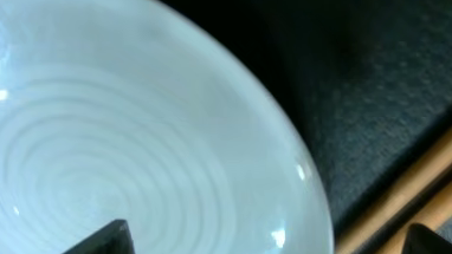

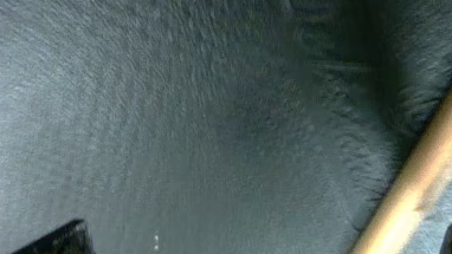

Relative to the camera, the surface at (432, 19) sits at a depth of 8.9 cm.
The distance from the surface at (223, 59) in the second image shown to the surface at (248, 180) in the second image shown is 4.1 cm.
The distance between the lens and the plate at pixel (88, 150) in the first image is 15.4 cm.
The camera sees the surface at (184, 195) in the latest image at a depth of 13.5 cm.
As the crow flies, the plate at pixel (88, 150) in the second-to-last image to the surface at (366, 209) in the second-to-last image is 10.7 cm.
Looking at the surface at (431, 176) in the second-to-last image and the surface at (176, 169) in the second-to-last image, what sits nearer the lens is the surface at (431, 176) in the second-to-last image.
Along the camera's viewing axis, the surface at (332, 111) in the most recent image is 10.7 cm out.
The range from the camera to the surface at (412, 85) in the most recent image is 9.8 cm.
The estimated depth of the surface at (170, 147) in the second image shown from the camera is 12.6 cm.
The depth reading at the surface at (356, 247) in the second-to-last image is 14.6 cm.
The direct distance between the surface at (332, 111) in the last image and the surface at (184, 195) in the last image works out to 5.9 cm.
